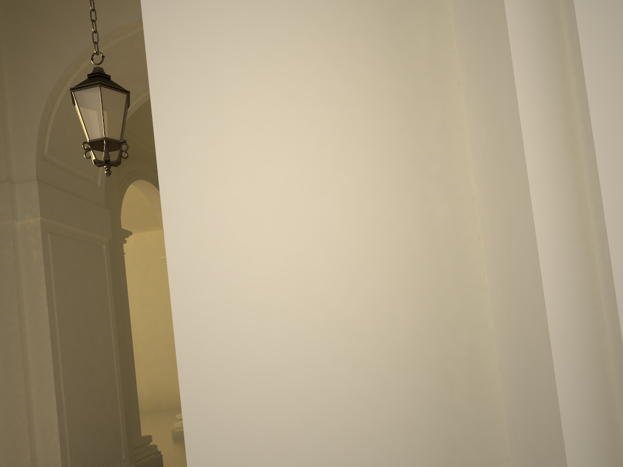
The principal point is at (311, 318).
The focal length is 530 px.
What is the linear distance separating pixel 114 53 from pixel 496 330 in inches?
272

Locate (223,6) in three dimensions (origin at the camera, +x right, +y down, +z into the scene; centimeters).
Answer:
(-16, -57, 97)

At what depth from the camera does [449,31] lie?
89 cm

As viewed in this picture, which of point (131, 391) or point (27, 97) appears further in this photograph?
point (131, 391)

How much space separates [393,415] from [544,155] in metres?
0.50

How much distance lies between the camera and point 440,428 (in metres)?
0.87

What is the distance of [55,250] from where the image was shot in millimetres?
6339

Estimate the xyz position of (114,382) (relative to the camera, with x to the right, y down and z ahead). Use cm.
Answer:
(-267, 87, 722)

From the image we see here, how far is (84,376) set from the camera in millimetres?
6589

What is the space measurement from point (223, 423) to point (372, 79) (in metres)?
0.65

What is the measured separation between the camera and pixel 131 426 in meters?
8.41

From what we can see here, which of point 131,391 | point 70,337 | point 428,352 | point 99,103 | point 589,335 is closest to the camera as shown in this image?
point 589,335

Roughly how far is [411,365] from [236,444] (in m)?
0.34

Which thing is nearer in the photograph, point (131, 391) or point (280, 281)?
point (280, 281)

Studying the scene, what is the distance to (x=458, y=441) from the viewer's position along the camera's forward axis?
869mm

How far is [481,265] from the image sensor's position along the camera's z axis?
0.87m

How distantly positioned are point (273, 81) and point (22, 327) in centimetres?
607

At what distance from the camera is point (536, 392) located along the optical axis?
60cm

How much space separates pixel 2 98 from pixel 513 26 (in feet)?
23.6

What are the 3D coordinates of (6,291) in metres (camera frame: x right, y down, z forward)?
(-3.47, -0.31, 6.06)

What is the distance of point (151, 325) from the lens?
1987 centimetres

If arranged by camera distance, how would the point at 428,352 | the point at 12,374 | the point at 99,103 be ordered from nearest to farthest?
the point at 428,352, the point at 99,103, the point at 12,374

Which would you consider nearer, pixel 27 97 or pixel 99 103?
pixel 99 103
